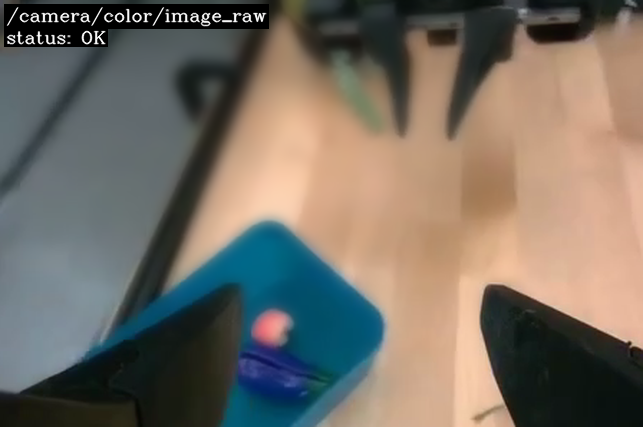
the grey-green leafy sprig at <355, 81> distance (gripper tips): 41.6 centimetres
